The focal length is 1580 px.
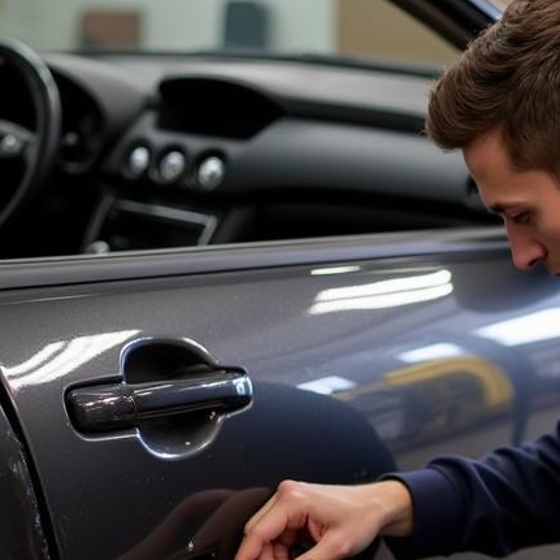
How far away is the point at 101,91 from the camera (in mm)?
3126

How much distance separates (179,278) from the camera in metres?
1.67

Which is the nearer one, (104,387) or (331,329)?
(104,387)

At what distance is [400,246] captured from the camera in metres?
2.01

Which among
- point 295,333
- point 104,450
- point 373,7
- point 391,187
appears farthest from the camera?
point 373,7

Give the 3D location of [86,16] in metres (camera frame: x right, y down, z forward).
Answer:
(-1.35, -1.85, 11.25)

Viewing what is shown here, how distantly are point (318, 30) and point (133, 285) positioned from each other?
9.32 m

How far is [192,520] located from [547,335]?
29.5 inches

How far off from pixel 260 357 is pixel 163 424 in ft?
0.53

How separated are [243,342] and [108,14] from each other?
9788 mm

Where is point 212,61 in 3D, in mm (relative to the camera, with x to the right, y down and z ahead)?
(-137, -446, 3265)

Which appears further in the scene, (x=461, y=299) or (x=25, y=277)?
(x=461, y=299)

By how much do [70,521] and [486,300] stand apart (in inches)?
31.4

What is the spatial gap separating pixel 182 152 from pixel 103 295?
1390mm

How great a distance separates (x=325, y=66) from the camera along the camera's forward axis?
303 centimetres

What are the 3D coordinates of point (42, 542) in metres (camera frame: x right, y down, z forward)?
(-0.21, 0.23, 1.39)

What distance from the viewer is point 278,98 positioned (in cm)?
289

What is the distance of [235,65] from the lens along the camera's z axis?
313 cm

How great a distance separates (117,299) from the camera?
1570 millimetres

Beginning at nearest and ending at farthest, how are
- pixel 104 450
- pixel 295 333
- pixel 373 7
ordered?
pixel 104 450 → pixel 295 333 → pixel 373 7

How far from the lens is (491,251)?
7.00 feet

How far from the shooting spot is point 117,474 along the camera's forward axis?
4.76 feet

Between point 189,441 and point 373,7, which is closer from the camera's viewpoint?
point 189,441
